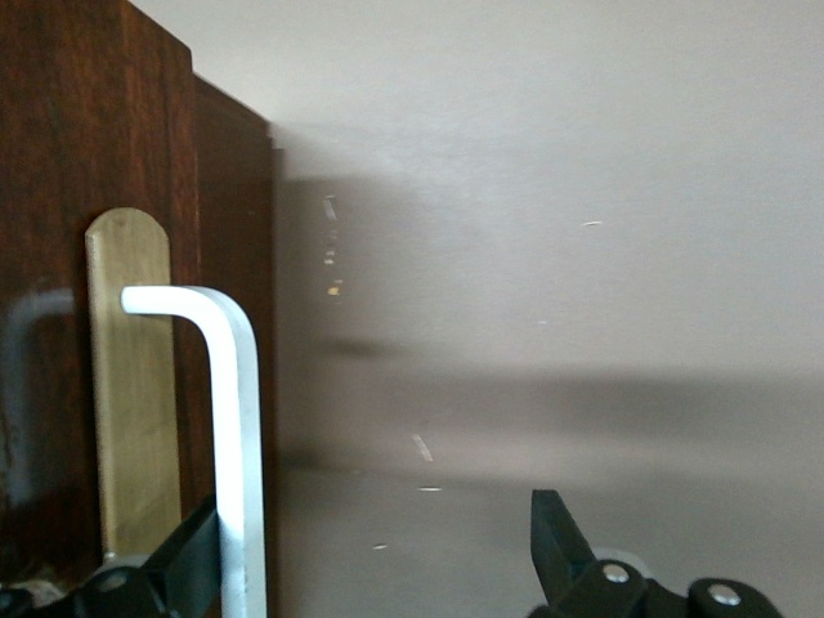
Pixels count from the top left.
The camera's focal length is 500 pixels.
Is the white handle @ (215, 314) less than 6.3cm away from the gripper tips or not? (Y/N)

N

